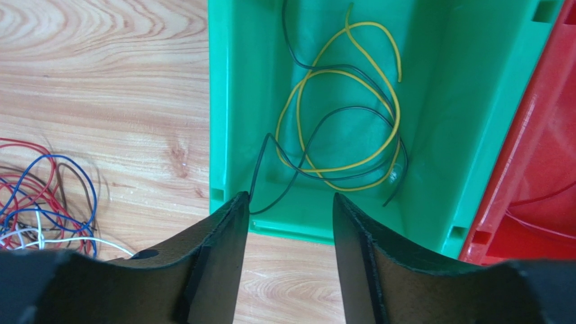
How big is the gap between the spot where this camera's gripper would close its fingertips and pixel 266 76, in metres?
0.073

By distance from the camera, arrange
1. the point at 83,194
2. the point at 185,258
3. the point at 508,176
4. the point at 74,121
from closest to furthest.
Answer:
the point at 185,258, the point at 508,176, the point at 74,121, the point at 83,194

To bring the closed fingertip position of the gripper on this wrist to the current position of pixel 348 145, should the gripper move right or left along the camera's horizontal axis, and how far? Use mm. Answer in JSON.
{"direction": "right", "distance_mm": 40}

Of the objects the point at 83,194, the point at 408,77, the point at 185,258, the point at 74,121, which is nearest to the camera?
the point at 185,258

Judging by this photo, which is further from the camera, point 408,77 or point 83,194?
point 83,194

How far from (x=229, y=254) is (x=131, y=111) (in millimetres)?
170

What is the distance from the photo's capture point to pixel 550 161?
186 millimetres

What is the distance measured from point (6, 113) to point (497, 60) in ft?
1.097

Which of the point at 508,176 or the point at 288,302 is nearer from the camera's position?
the point at 508,176

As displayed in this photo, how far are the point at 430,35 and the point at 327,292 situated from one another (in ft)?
0.706

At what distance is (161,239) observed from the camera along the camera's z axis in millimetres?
262

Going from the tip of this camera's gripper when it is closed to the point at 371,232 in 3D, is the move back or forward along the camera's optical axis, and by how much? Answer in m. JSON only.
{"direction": "back", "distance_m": 0.057}

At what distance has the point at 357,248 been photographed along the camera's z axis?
3.54 inches

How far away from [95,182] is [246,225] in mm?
187

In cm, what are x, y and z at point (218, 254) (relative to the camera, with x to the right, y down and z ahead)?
(-2.2, 2.6, 8.6)

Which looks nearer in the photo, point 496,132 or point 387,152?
point 496,132

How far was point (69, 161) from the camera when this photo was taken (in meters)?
0.244

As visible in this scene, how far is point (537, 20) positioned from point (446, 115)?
0.194ft

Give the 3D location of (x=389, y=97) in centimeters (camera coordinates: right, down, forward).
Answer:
(6.2, -4.3, 18.6)

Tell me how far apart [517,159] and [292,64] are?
0.129 meters

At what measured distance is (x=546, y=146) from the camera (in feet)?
0.600

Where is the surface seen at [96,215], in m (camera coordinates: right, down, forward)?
(-0.177, 0.046, 0.263)

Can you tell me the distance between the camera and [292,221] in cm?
18.6

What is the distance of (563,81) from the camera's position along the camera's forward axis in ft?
0.331

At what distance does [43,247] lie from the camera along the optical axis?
0.281m

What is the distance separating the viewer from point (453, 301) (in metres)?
0.043

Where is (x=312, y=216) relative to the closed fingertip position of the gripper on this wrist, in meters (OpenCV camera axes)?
(0.014, 0.015, 0.042)
